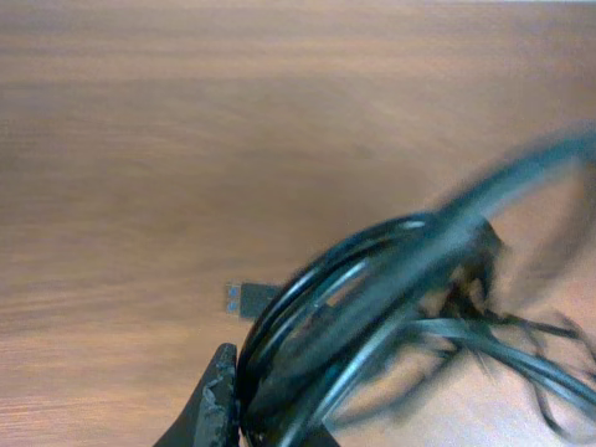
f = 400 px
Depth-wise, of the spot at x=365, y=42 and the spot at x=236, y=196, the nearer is the spot at x=236, y=196.
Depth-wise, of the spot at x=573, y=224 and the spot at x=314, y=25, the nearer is the spot at x=573, y=224.
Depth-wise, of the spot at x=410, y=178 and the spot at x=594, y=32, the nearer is the spot at x=410, y=178.
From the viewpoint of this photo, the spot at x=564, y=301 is 411 millimetres away.
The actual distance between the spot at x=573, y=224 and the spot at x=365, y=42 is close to 320 millimetres.
